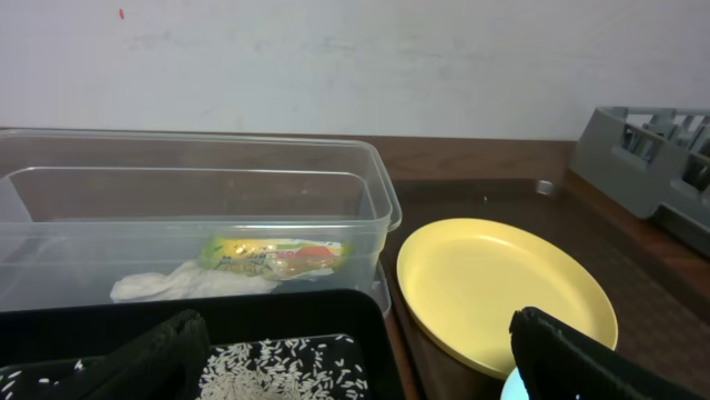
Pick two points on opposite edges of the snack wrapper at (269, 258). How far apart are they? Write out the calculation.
True span ≈ 10.5 cm
Endpoints: (201, 256), (343, 261)
Apparent span = √((343 - 201)² + (261 - 256)²) = 142 px
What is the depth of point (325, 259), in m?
0.284
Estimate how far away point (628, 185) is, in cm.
48.4
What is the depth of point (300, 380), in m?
0.242
